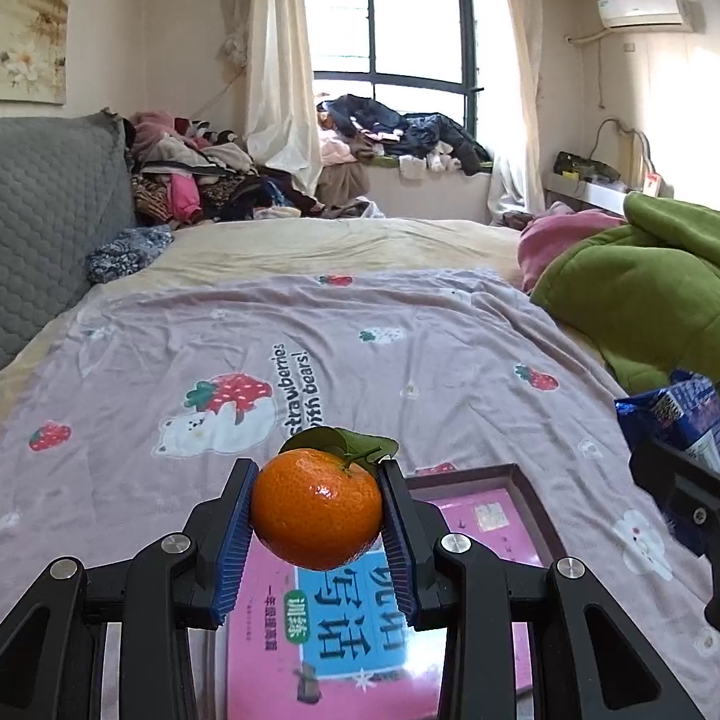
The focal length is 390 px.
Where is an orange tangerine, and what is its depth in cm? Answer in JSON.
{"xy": [317, 517], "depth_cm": 9.3}
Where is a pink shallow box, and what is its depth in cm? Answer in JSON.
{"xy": [483, 517], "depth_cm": 33.9}
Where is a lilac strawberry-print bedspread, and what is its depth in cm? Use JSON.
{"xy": [358, 367], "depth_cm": 55.5}
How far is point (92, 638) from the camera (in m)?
0.056
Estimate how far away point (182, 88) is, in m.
1.885
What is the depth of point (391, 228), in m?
1.302
